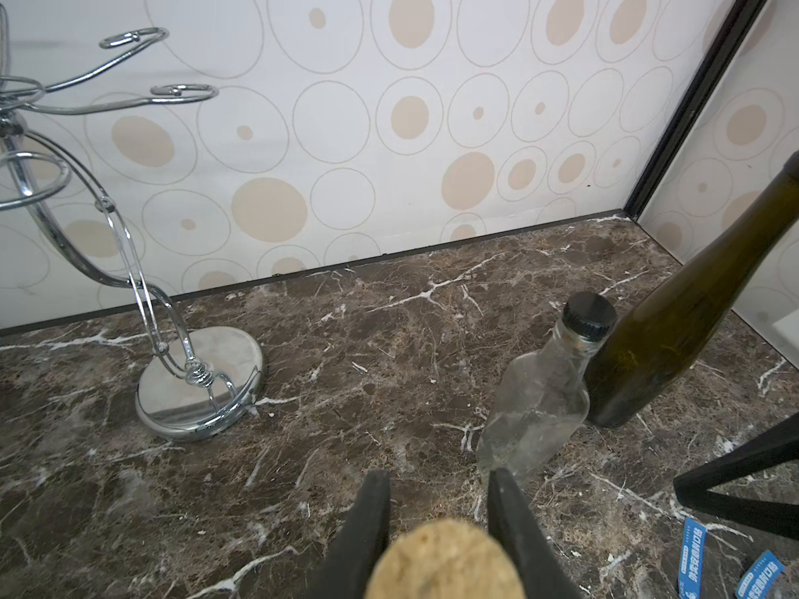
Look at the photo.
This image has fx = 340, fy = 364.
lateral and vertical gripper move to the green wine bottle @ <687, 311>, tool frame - Right by 0.222 m, down by 0.056 m
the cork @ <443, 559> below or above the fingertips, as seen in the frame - Below
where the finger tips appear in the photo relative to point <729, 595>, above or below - Above
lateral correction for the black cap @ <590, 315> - Right by 0.088 m
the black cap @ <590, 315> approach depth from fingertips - 0.105 m
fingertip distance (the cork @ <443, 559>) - 0.032 m
